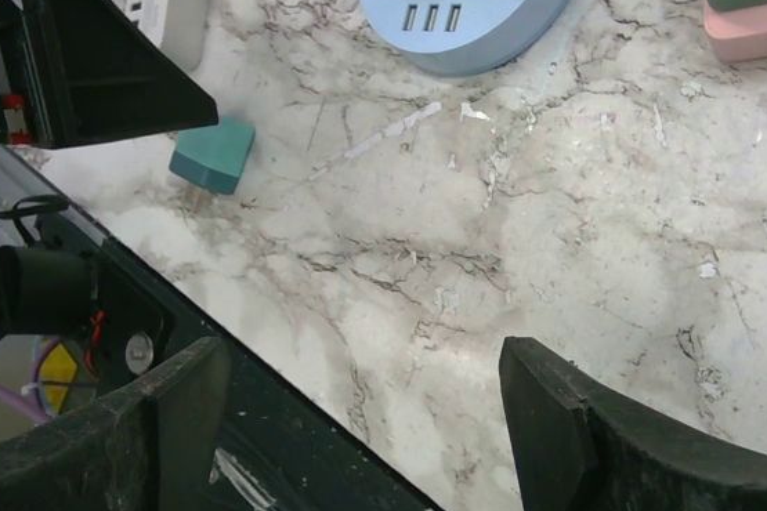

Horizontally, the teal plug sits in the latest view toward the left.
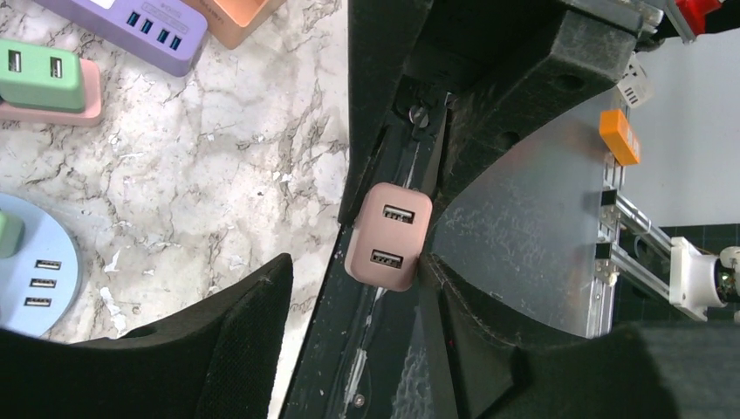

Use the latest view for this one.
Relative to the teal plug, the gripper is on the right.
